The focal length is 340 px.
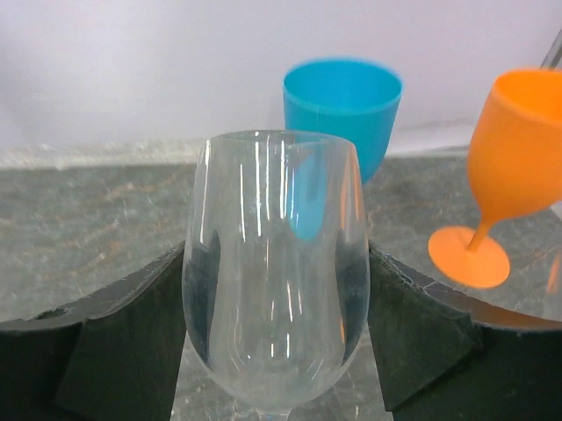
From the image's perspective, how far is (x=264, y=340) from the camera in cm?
9.9

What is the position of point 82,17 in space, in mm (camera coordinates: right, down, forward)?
(-192, -188, 328)

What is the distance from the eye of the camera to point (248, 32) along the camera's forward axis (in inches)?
13.85

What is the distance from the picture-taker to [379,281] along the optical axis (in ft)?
0.388

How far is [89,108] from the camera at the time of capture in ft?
1.275

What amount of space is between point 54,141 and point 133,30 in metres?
0.177

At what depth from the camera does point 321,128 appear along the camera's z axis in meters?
0.215

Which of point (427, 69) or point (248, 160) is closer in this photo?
point (248, 160)

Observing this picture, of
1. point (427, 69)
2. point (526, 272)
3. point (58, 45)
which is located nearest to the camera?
point (526, 272)

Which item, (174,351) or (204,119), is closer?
(174,351)

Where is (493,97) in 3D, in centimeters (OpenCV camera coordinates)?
(14.0, -7.5, 22.4)

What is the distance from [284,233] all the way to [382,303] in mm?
46

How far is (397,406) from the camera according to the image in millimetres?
102

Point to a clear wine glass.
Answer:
(273, 219)

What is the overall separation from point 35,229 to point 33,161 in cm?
12.1

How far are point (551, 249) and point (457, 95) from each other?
0.212m

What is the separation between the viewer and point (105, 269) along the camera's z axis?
1.054 ft

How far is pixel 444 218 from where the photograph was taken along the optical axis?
367 mm
